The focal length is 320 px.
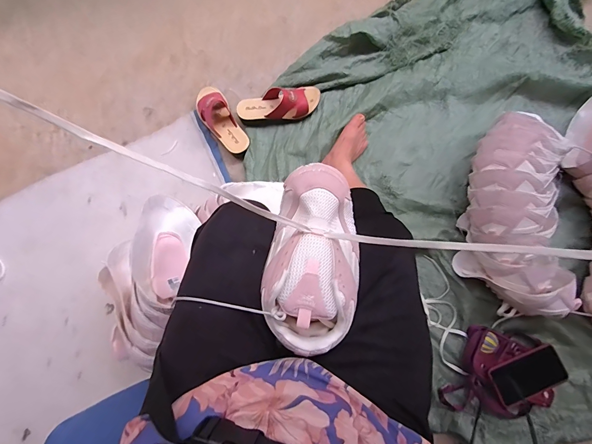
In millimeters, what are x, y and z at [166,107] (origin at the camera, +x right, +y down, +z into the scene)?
(-373, -330, 930)

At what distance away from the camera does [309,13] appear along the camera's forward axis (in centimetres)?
99.6

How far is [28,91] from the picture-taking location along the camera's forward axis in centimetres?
95.4

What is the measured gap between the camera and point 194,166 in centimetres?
87.2

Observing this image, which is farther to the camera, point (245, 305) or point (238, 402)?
point (245, 305)

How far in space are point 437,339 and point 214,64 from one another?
0.951 m

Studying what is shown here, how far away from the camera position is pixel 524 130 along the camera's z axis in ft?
2.353

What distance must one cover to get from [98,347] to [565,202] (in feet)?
3.992

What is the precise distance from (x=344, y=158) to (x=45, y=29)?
102.4 cm

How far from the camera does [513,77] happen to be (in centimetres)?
85.8

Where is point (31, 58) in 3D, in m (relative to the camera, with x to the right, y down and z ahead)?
(-0.808, -0.500, 0.982)

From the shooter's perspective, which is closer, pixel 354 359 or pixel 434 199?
pixel 354 359

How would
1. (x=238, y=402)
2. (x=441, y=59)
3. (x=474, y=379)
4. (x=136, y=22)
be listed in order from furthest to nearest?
(x=136, y=22) > (x=441, y=59) > (x=474, y=379) > (x=238, y=402)

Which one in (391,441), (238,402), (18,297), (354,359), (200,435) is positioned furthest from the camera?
(18,297)

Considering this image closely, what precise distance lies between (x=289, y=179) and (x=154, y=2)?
0.950m

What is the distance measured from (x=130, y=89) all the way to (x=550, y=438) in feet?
4.512

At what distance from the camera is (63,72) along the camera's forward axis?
960 millimetres

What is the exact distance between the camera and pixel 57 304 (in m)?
0.799

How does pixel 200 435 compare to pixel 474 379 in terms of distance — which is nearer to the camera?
pixel 200 435

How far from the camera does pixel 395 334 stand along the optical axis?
16.67 inches

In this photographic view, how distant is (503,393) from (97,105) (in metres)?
1.273

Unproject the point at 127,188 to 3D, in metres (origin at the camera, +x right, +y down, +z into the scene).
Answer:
(-0.451, -0.088, 0.860)

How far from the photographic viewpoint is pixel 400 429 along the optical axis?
36.8 centimetres
